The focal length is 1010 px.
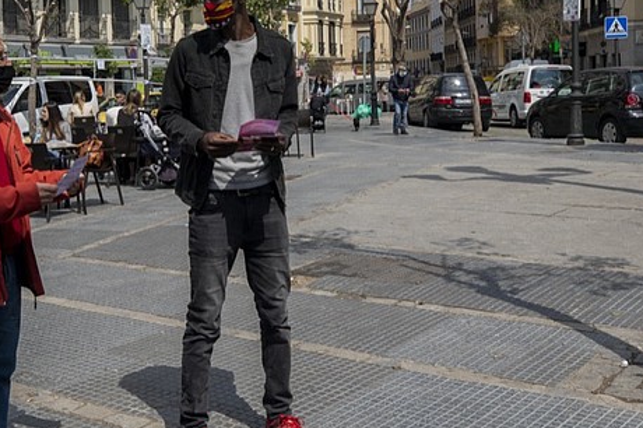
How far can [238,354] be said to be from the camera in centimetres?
567

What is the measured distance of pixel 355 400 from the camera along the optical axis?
16.0 feet

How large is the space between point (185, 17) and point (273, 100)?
5138 cm

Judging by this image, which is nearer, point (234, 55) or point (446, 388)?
point (234, 55)

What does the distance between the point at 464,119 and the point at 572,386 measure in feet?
80.0

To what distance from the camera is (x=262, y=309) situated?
13.6 ft

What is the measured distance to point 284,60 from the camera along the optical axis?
13.4 ft

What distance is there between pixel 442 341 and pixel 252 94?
2.42 metres

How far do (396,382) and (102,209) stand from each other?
7.69 m

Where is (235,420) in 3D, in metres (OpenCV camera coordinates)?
(-0.39, 0.93, 4.59)

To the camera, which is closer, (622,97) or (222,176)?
(222,176)

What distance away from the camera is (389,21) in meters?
37.8

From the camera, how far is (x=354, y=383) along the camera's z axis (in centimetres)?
513

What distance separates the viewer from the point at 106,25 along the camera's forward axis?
45.7 meters

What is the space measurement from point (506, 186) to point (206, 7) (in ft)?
31.3

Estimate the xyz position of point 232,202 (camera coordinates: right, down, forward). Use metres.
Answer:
(-0.35, -0.05, 3.97)

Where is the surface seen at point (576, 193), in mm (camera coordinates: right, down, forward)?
(2951, -241, 12064)

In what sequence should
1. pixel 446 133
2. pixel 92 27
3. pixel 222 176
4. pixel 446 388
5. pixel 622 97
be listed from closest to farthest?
pixel 222 176 → pixel 446 388 → pixel 622 97 → pixel 446 133 → pixel 92 27

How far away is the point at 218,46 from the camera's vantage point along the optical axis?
3956mm

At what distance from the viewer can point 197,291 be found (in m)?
3.98

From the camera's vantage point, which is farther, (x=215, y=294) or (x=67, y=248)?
(x=67, y=248)

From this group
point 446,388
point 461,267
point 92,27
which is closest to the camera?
point 446,388

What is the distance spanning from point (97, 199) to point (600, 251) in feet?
23.0
